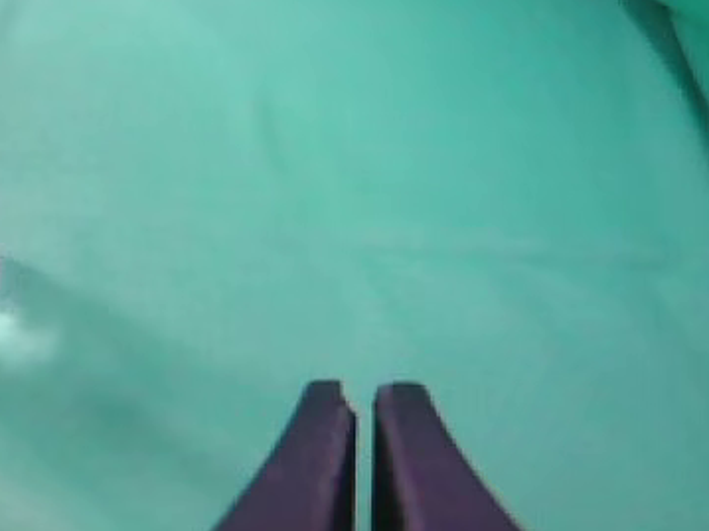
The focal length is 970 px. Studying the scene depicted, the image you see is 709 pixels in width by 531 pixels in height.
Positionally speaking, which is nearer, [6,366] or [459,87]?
[6,366]

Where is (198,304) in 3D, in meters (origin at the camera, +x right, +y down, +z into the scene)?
(-0.061, 0.015, 0.386)

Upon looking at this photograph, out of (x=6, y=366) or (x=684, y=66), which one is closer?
(x=6, y=366)

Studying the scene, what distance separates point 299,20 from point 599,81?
17.9 cm

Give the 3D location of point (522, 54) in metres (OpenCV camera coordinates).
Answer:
(0.098, -0.123, 0.553)

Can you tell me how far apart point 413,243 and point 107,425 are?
15.1 cm

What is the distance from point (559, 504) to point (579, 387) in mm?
53

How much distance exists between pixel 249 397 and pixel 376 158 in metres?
0.157

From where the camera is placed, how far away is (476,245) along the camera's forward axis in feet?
1.390

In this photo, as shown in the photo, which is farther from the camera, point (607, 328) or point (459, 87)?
point (459, 87)

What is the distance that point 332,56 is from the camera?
0.538 metres

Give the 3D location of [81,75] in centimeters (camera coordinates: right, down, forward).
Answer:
(-14.4, -10.0, 50.8)

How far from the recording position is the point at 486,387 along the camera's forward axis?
1.193ft

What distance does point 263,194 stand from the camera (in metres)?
0.442

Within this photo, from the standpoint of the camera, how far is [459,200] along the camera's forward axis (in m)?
0.447

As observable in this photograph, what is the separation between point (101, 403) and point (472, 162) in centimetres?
21.4

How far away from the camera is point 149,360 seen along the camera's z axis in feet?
1.194

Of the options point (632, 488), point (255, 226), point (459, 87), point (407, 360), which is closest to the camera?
point (632, 488)

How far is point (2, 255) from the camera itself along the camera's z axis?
0.402 m

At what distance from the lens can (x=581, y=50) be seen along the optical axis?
0.562m

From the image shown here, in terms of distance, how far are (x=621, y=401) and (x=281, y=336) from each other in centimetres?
12.8

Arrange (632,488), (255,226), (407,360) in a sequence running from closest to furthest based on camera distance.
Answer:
1. (632,488)
2. (407,360)
3. (255,226)

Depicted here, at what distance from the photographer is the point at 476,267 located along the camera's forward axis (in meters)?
0.413
